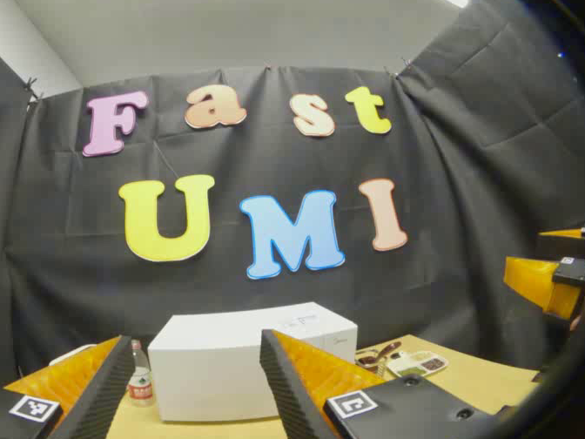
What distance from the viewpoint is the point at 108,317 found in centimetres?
74.4

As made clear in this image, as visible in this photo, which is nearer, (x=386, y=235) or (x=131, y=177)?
(x=131, y=177)

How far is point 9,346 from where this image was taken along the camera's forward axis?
1.621 ft

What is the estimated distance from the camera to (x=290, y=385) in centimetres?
9.1

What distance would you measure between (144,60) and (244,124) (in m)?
1.875

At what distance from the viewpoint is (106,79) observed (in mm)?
2003

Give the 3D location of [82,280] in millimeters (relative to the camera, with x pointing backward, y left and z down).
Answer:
(-736, 701, 258)

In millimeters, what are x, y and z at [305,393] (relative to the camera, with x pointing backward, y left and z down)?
(-84, -12, 70)

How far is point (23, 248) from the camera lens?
0.651 meters

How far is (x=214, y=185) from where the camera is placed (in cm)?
98.3

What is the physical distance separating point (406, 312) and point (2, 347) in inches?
60.89

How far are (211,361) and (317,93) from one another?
1.279m

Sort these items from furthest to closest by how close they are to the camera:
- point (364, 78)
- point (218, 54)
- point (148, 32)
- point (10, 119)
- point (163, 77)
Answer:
point (218, 54) > point (148, 32) > point (364, 78) > point (163, 77) > point (10, 119)

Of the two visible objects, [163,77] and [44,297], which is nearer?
[44,297]

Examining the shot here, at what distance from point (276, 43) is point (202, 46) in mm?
694

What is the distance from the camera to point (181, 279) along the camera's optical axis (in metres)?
0.867

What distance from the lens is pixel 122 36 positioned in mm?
1578

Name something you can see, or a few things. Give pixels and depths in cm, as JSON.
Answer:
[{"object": "red label", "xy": [140, 393], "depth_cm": 52.0}, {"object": "white box-shaped microwave oven", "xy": [246, 362], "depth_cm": 49.9}]
